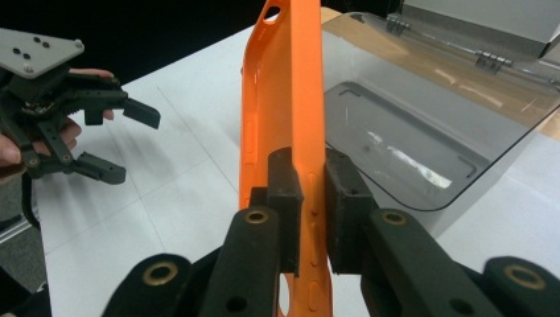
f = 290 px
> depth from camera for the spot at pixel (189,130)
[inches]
about 15.5 inches
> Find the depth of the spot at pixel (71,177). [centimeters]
about 36.6 centimeters
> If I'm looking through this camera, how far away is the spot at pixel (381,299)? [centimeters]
about 6.7 centimeters
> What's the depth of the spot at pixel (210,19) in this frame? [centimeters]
about 97.5 centimeters
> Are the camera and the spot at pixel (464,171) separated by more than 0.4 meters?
no
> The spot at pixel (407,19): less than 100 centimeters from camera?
no
